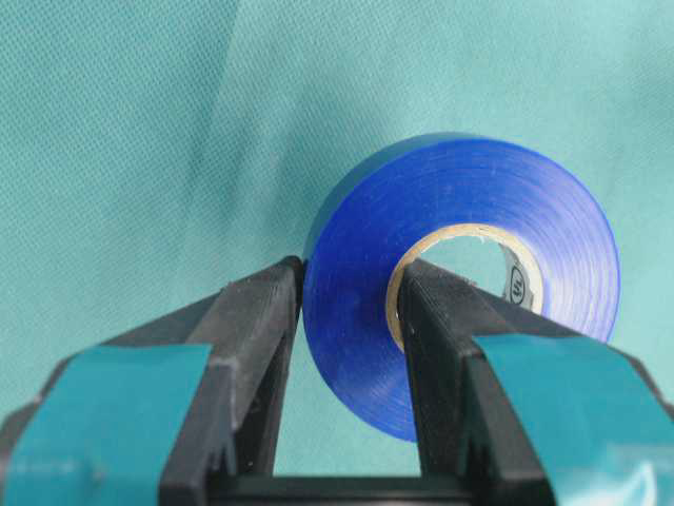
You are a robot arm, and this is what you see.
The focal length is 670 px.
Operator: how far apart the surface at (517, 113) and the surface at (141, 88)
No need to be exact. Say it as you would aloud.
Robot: twelve centimetres
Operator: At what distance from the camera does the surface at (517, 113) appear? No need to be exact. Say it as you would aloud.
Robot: twenty-two centimetres
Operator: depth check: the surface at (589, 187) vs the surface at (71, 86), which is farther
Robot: the surface at (589, 187)
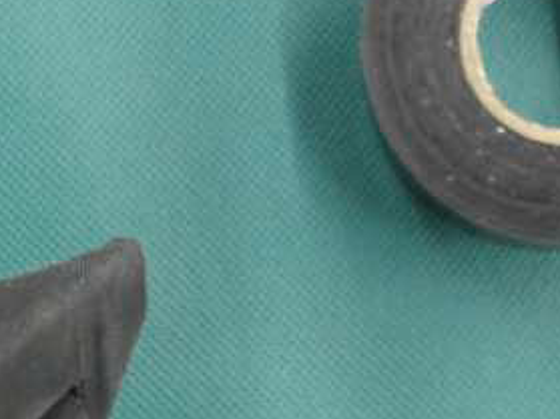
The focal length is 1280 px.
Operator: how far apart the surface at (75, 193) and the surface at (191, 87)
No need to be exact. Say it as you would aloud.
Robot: three centimetres
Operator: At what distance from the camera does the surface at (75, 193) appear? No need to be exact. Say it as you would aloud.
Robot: twenty-three centimetres
